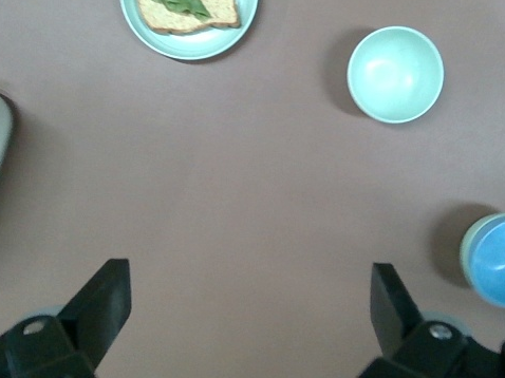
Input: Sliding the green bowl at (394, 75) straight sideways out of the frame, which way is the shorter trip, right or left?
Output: right
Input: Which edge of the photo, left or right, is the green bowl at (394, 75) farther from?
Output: left
